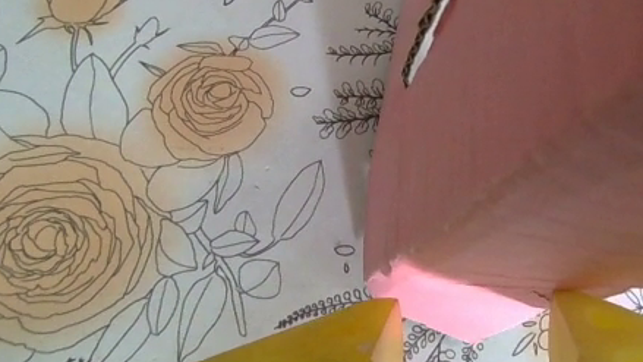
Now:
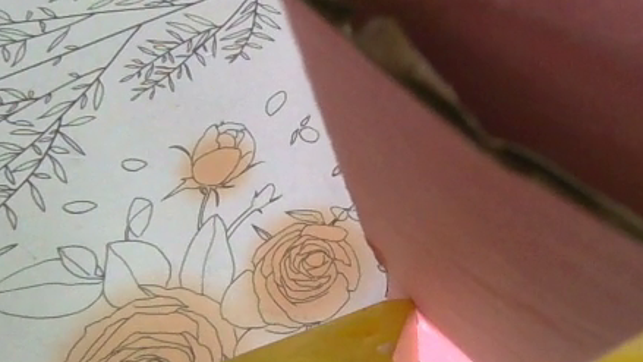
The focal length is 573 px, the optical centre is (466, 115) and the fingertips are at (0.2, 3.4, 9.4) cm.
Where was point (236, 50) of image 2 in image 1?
out of view
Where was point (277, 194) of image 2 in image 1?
[163, 27]
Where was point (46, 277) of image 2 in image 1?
out of view
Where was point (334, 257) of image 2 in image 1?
[242, 86]
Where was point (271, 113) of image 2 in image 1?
out of view
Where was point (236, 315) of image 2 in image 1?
[141, 155]
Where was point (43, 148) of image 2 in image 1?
out of view
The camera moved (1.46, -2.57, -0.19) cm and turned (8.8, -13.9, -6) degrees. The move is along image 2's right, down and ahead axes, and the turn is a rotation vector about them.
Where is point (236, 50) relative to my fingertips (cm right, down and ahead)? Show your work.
Match in image 1: out of view, so can't triangulate
Depth by eye ~ 17.0 cm
Right of the camera = (x - centre x) * depth / focal length = (236 - 466) * 17.0 / 573 = -6.8 cm
Down from the camera = (y - centre y) * depth / focal length = (50 - 115) * 17.0 / 573 = -1.9 cm
From the fingertips = (right, down, depth) - fingertips = (-6.8, -1.9, 17.0) - (0.2, 3.4, 9.4) = (-7.0, -5.3, 7.6) cm
If I closed now, would that point be between the fingertips? no
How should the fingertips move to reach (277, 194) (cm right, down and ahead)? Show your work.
Match in image 1: (163, 27)
Lens distortion: small
Corrected for the turn = (163, 27) rotated by (-8.8, 13.9, 6) degrees = (331, 99)
Disparity in y = 99 - 194 = -95 px
Pixels from centre = 99 - 115 = -16 px
Depth = (focal length * move down - pixels from centre * move ahead) / disparity = (573 * (-2.57) - (-16) * (-0.19)) / (-95) = (-1472.61 - 3.04) / (-95) = -1475.65 / (-95) = 15.5 cm
Right of the camera = (x - centre x) * depth / focal length = (277 - 466) * 15.5 / 573 = -5.1 cm
Down from the camera = (y - centre y) * depth / focal length = (194 - 115) * 15.5 / 573 = 2.1 cm
From the fingertips = (right, down, depth) - fingertips = (-5.1, 2.1, 15.5) - (0.2, 3.4, 9.4) = (-5.3, -1.3, 6.1) cm
If I closed now, would that point be between the fingertips? no
